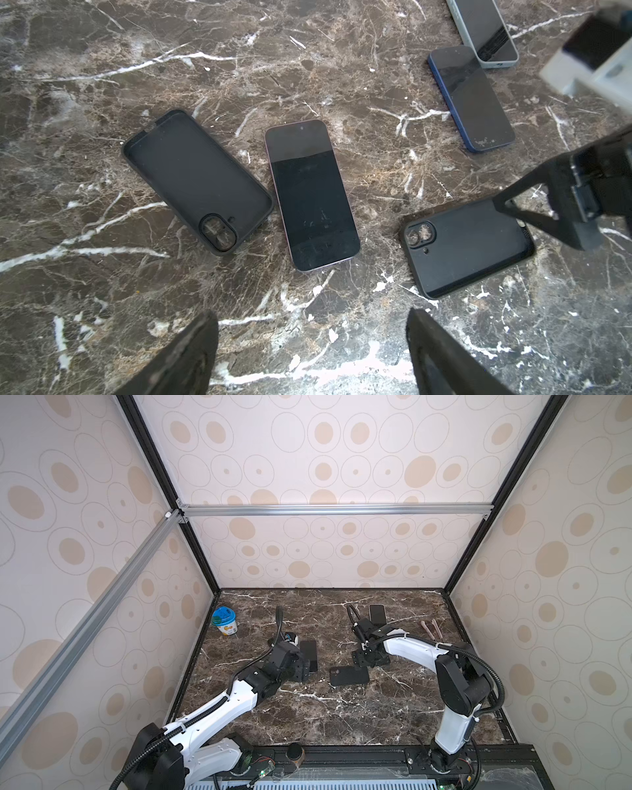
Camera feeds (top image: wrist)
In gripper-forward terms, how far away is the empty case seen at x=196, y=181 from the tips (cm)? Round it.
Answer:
~15cm
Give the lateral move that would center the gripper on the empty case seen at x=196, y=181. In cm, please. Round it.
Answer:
left: 11cm
